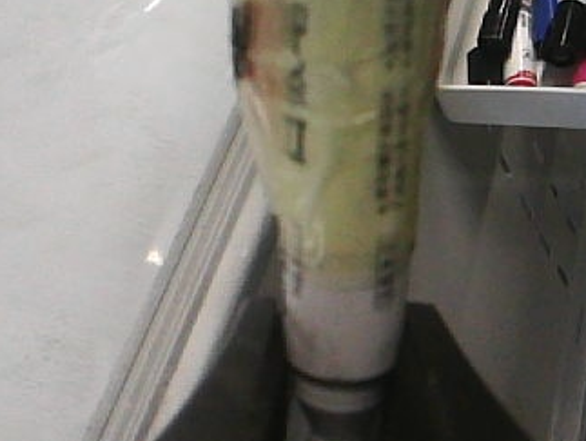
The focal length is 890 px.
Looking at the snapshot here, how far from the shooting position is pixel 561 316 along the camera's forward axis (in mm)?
605

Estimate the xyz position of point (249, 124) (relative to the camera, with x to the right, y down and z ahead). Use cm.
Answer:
(-0.5, -1.1, 9.8)

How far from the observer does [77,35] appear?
216mm

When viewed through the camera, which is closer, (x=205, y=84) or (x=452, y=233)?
(x=205, y=84)

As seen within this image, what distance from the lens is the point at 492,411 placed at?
0.089 meters

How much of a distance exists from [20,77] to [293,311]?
13.2 centimetres

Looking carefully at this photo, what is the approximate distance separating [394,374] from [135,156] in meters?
0.127

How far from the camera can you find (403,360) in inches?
3.88

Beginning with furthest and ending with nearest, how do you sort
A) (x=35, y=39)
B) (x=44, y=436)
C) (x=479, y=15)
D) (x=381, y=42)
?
(x=479, y=15) > (x=35, y=39) > (x=44, y=436) > (x=381, y=42)

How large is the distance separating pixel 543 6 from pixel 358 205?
35.2cm

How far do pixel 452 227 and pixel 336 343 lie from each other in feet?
1.131

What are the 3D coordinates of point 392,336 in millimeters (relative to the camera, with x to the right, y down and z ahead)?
(11, 13, 101)

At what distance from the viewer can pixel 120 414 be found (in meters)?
0.193

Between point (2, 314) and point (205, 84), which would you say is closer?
point (2, 314)

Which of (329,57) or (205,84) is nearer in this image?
(329,57)

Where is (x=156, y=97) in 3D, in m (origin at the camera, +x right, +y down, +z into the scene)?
(-0.033, -0.030, 0.219)

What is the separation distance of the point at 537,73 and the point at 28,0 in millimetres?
252

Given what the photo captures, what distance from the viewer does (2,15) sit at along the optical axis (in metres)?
0.211

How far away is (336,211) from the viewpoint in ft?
0.302

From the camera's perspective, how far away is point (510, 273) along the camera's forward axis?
515 mm

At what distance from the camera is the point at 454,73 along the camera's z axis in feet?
1.363

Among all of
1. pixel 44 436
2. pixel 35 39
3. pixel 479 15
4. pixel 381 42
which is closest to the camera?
pixel 381 42
